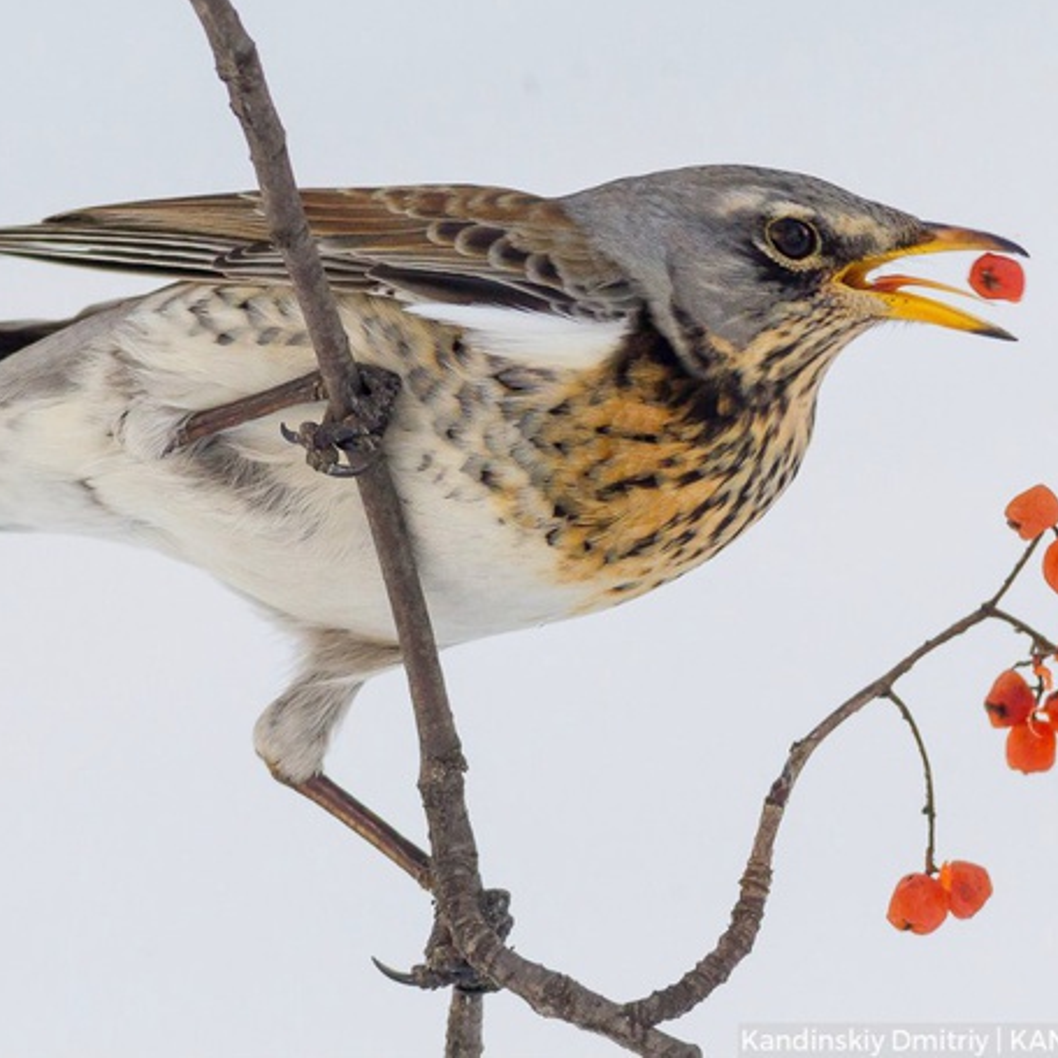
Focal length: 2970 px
how far apart the thin twig seen at column 773, row 817 and the fieldfare seen at column 490, row 411
Measure in millimetres. Reply in plain English.
=> Measured in 3D, the distance from the thin twig seen at column 773, row 817 to the fieldfare seen at column 490, row 411 is 82 mm.
Camera distance of the fieldfare in millimetres? Reply in plain English.
=> The fieldfare sits 481 mm from the camera.
Work out how far the thin twig seen at column 773, row 817 is from the camera's viewpoint. Measure in millimetres. Reply in plain English.
=> The distance between the lens and the thin twig seen at column 773, row 817 is 441 mm.
i need the depth for the spot at column 555, row 328
Measure in millimetres. Reply in plain English.
=> Along the camera's viewing axis, the spot at column 555, row 328 is 491 mm out.
please estimate depth for the spot at column 437, row 493
Measure in millimetres. Reply in plain English.
=> The spot at column 437, row 493 has a depth from the camera of 480 mm.
what is distance of the spot at column 539, row 351 to the camera
Measure in millimetres. Reply in plain English.
=> Measured from the camera, the spot at column 539, row 351 is 485 mm away.
Between the spot at column 539, row 351 and the spot at column 736, row 337, how far is it in millimetres? Reply in plain English.
=> The estimated distance from the spot at column 539, row 351 to the spot at column 736, row 337 is 41 mm.
